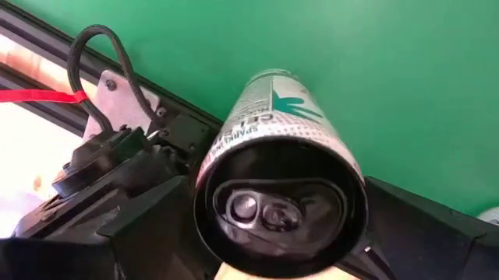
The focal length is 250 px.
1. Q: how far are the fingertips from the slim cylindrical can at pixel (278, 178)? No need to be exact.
It measures 3 centimeters.
